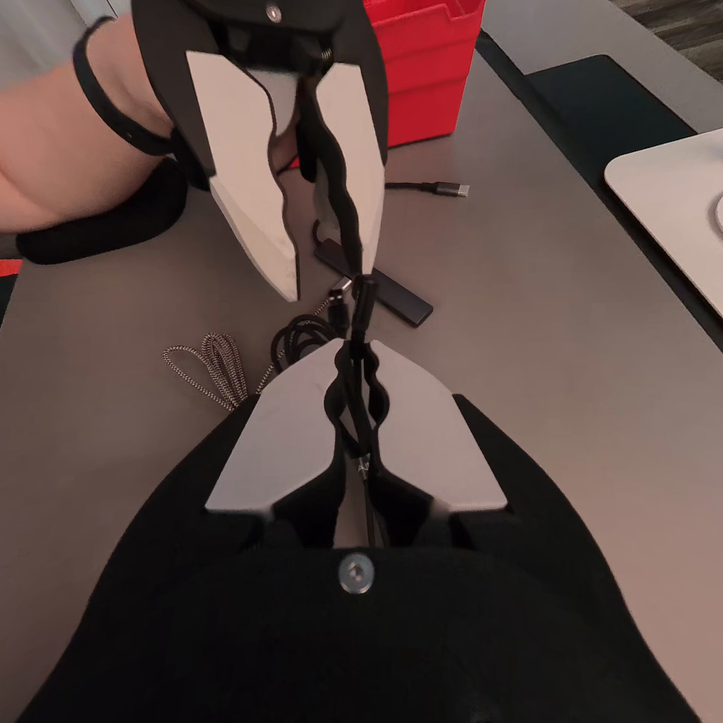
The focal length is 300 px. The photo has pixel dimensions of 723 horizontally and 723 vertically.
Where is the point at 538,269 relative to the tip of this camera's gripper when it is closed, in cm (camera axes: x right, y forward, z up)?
(14.6, 10.3, 6.9)

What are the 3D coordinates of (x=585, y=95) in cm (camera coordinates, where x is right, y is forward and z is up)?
(24.0, 32.5, 28.5)

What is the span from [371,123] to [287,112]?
0.045m

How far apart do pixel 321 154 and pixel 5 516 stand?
1.083ft

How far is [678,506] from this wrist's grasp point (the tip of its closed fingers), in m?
0.207

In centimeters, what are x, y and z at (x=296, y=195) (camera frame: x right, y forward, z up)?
(-6.9, 32.1, 17.6)

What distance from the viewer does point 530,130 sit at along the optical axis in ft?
1.033

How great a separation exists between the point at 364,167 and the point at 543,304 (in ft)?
0.579

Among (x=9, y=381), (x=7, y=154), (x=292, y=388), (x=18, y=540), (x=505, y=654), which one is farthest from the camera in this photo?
(x=9, y=381)

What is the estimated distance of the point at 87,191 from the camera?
26.8 centimetres

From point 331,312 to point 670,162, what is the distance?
33.5 centimetres

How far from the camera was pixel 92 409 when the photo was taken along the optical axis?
9.80 inches

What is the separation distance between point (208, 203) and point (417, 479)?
0.377 metres

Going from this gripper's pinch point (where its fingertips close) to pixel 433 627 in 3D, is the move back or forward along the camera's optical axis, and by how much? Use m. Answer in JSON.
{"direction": "back", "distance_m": 0.101}

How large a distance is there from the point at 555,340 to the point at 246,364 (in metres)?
0.239

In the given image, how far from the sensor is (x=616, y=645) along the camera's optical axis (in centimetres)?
4.6

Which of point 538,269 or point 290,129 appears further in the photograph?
point 538,269

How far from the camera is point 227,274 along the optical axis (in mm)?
289

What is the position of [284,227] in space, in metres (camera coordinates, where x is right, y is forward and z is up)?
(-0.032, 0.127, 0.056)

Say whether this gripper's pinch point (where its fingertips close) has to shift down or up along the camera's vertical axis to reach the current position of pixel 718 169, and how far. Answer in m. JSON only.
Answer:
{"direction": "up", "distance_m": 0.158}

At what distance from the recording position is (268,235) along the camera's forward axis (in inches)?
4.90

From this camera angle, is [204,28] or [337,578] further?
[204,28]

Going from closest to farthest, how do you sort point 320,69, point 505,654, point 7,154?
point 505,654 → point 320,69 → point 7,154

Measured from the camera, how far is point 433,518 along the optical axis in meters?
0.064

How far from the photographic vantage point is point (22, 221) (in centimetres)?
28.0

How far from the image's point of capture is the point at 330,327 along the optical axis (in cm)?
20.0
